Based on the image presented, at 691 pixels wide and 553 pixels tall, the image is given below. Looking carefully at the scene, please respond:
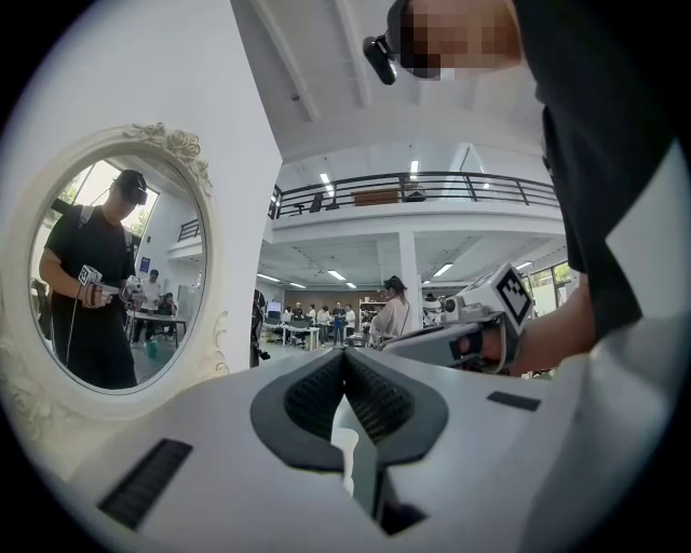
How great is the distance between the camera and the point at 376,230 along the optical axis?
239.8 centimetres

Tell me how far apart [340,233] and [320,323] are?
3.65 m

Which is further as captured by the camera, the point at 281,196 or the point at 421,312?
the point at 281,196

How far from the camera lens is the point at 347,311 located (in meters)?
5.40

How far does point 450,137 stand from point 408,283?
3.23 metres

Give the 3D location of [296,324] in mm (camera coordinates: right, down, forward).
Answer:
(-1573, 1640, 5034)

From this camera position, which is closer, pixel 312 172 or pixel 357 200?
pixel 357 200

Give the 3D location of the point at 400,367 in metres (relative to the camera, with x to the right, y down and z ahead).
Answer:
(0.028, 0.048, 0.075)

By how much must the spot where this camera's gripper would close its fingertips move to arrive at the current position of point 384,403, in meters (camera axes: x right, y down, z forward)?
(0.012, 0.010, -0.043)

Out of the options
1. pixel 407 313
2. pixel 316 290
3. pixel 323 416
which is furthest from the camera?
pixel 316 290

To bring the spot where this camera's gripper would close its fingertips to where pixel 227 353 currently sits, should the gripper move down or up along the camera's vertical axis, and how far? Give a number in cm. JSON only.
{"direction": "down", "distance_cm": 21.3}

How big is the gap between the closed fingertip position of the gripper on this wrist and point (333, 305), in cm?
548.7

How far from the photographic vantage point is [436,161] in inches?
138.35

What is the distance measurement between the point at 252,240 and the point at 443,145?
481.2cm

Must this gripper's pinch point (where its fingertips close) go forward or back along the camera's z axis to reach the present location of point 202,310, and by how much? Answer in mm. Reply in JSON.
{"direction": "forward", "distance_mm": 264}

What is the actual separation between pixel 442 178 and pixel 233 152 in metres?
3.64

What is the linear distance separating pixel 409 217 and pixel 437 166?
9.577 ft

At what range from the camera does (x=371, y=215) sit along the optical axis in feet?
7.85

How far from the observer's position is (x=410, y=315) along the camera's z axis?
5.887ft

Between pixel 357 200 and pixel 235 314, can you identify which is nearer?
pixel 235 314

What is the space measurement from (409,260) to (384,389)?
7.456 feet

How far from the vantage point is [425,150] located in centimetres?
333.5

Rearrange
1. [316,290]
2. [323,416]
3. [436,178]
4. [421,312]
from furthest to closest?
[316,290]
[436,178]
[421,312]
[323,416]

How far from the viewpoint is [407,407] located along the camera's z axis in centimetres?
5.3

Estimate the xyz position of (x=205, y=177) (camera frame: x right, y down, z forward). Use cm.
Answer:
(-40.0, -27.8, 34.2)

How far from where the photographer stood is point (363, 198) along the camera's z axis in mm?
2807

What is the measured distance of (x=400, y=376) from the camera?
6.7 cm
